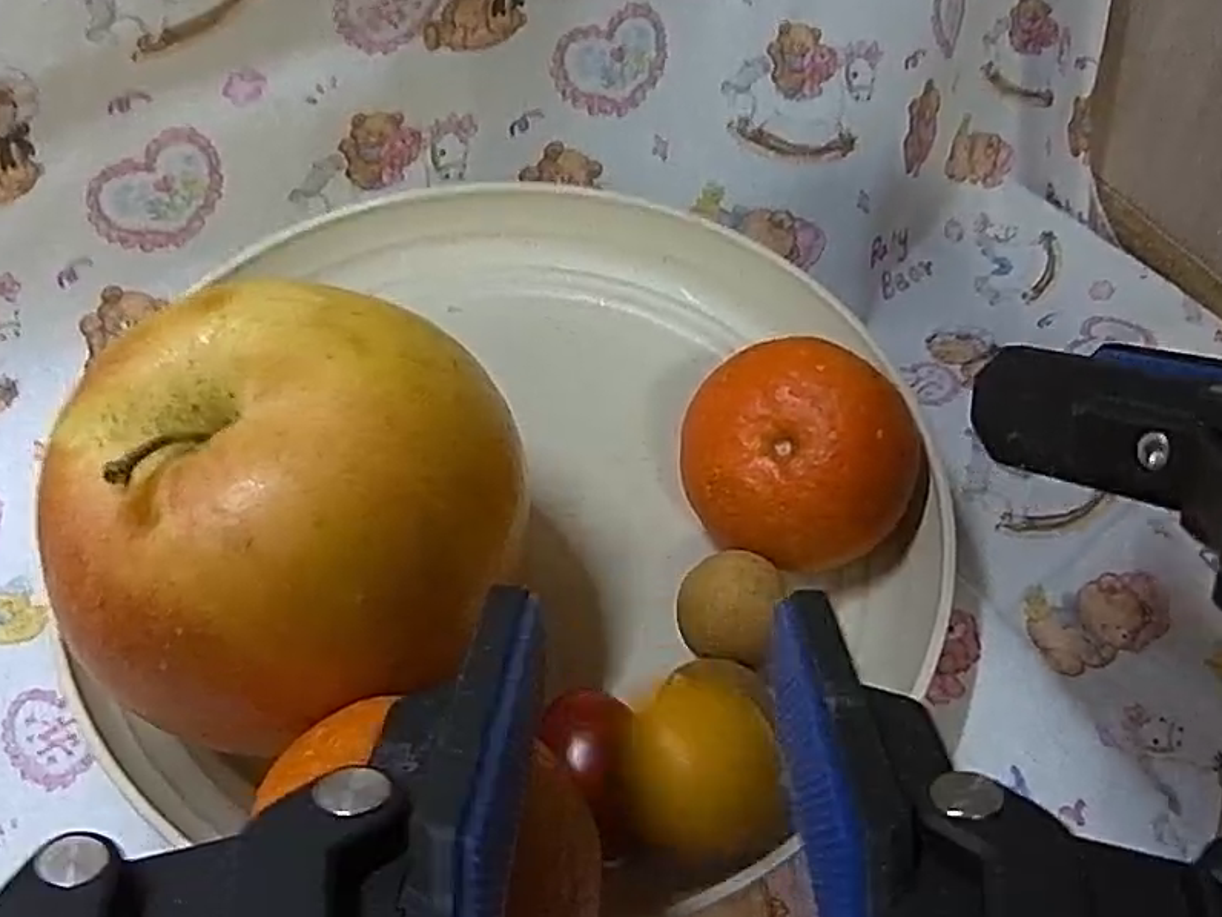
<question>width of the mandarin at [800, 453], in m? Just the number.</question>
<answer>0.049</answer>
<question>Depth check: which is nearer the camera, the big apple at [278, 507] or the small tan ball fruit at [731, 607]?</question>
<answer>big apple</answer>
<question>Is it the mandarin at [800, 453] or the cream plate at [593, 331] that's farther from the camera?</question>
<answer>cream plate</answer>
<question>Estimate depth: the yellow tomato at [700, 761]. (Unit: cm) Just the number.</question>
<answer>13.8</answer>
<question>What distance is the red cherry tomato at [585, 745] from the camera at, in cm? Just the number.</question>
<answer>14.4</answer>
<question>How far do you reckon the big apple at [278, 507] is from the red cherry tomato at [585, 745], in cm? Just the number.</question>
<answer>6.2</answer>
